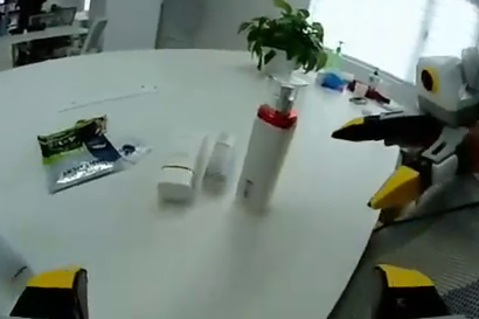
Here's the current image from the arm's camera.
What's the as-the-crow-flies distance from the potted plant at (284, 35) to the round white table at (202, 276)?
93.2 cm.
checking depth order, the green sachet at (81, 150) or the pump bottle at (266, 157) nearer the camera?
The pump bottle.
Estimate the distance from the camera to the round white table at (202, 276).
22.0 cm.
